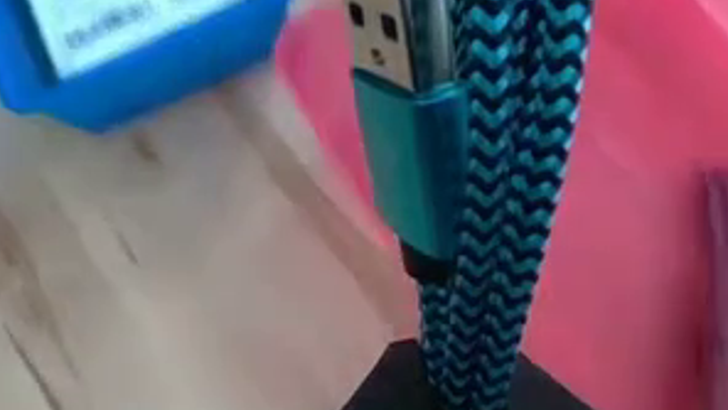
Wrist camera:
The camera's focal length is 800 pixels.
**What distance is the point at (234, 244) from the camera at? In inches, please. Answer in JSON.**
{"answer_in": 12}

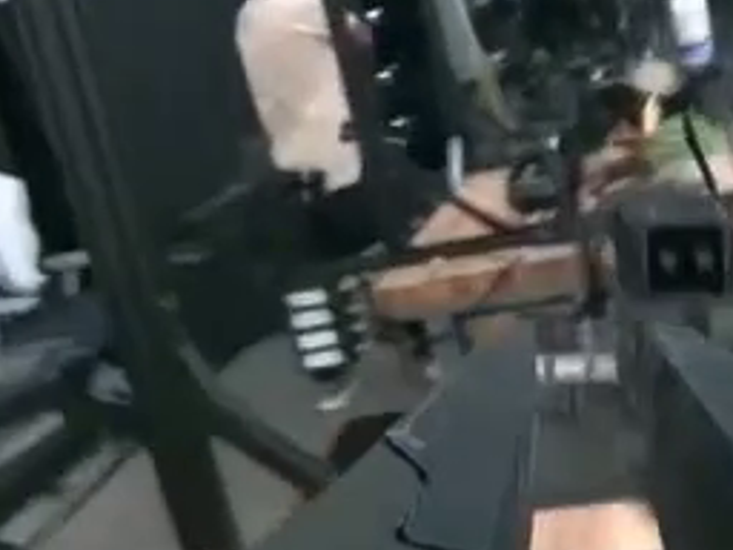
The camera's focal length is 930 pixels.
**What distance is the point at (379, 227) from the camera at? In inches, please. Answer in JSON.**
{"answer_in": 87}

